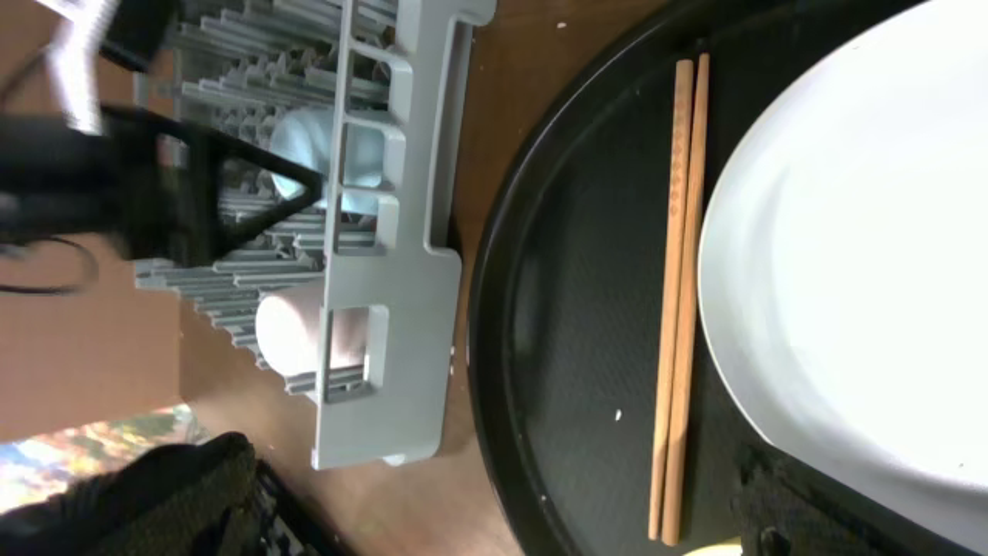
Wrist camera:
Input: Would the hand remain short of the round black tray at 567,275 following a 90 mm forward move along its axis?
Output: yes
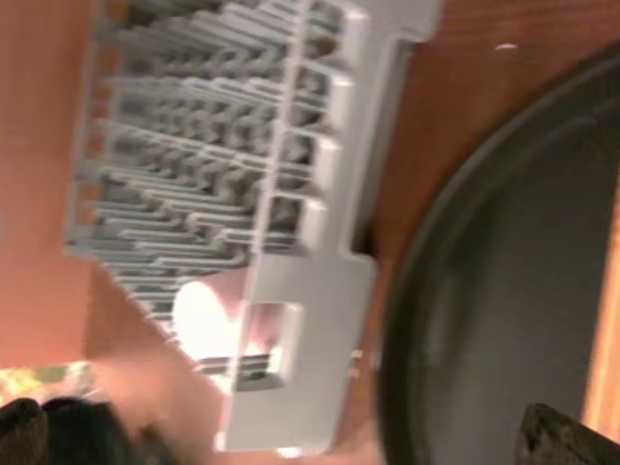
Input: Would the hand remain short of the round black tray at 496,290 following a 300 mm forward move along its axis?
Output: no
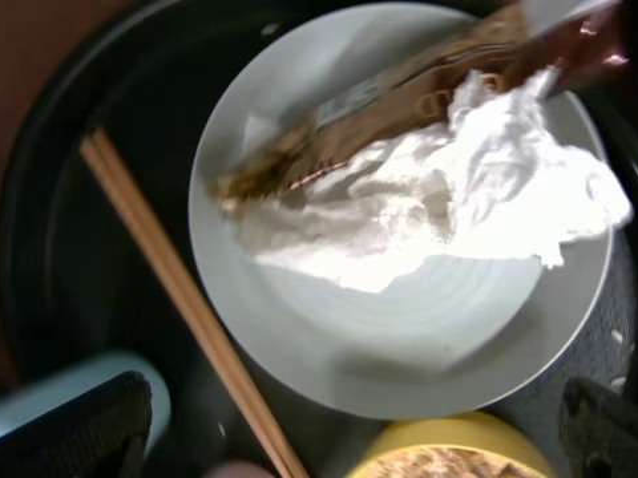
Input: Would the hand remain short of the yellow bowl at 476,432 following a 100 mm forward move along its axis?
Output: no
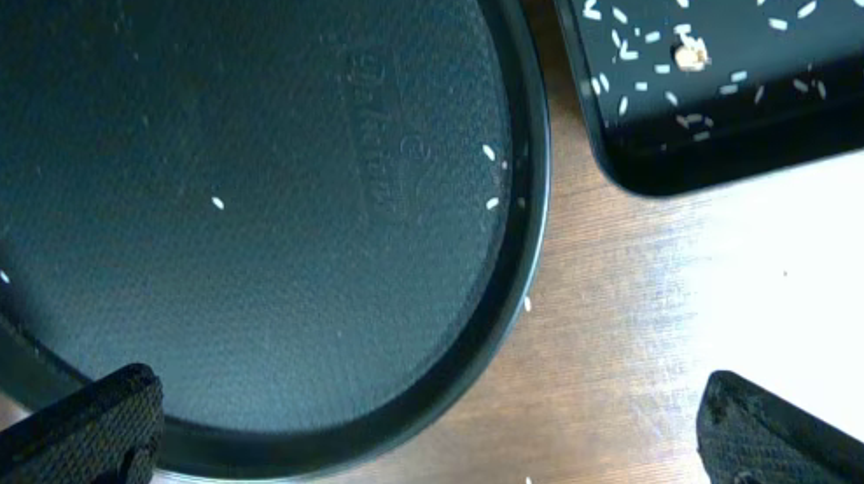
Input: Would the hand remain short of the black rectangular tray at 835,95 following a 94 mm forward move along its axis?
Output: yes
